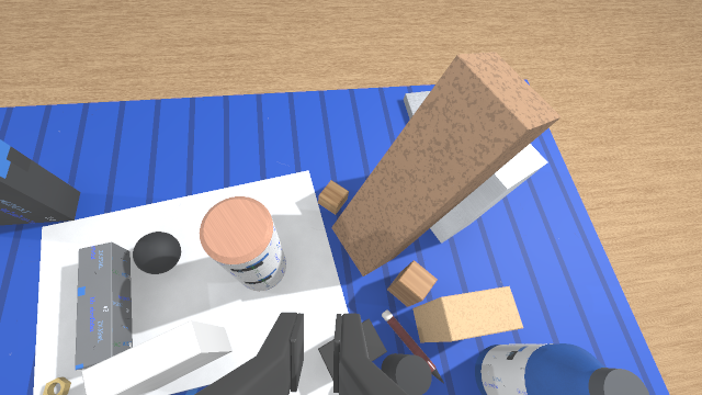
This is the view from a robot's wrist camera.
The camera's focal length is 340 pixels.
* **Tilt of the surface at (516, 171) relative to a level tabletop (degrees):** 0 degrees
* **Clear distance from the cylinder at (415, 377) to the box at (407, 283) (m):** 0.05 meters
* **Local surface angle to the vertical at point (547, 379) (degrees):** 29 degrees
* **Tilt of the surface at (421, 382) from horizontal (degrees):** 0 degrees
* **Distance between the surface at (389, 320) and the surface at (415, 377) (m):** 0.08 meters
